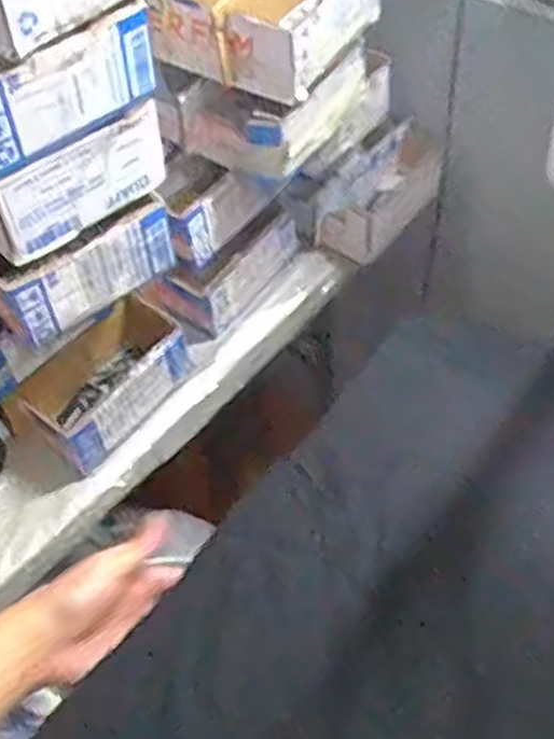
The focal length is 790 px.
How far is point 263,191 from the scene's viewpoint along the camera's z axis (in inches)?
30.12

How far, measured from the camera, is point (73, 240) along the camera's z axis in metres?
0.635

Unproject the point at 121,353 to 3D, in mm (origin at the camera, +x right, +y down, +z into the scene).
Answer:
(-167, -18, 841)

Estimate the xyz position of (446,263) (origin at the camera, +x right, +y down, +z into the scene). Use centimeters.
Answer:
(21.6, -13.6, 99.9)

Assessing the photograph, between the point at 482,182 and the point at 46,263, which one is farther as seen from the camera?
the point at 482,182

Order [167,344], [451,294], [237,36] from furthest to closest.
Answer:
[451,294] > [167,344] > [237,36]

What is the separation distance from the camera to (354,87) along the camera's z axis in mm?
775

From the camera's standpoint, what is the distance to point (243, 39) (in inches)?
27.02

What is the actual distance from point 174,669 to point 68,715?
76mm

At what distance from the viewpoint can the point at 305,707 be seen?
1.689 ft

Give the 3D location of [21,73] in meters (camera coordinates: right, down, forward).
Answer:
(-0.169, -0.195, 0.503)

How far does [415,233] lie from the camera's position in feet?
3.232

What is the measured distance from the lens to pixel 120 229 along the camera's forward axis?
2.091 feet

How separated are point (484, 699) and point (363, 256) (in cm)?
50.7

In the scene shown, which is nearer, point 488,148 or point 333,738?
point 333,738

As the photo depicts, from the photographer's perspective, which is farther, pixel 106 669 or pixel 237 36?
pixel 237 36

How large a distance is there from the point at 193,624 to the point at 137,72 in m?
0.399

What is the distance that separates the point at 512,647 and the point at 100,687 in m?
0.273

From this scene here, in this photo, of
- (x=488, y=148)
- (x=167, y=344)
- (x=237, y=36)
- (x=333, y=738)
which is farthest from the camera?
(x=488, y=148)

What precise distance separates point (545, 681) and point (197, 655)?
0.224m

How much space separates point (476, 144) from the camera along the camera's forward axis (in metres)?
0.908

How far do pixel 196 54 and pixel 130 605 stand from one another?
1.649ft

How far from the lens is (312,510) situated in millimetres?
580
